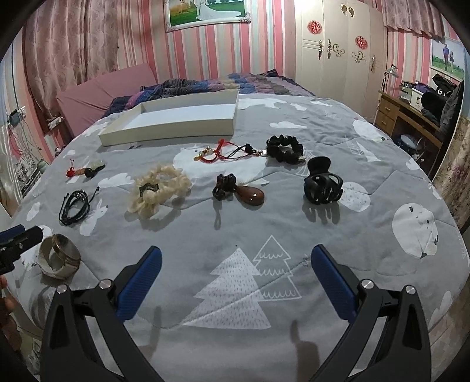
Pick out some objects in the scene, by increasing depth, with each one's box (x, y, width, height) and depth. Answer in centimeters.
- black hair scrunchie: [304, 157, 39, 48], 18.5 cm
- brown pendant necklace: [212, 174, 53, 32], 20.6 cm
- beige hair scrunchie: [128, 165, 64, 54], 20.6 cm
- black cord bracelet: [266, 135, 39, 30], 25.3 cm
- red string bracelet: [194, 139, 72, 24], 27.7 cm
- white shallow box: [99, 89, 140, 57], 43.2 cm
- purple patterned blanket: [103, 70, 211, 47], 181.8 cm

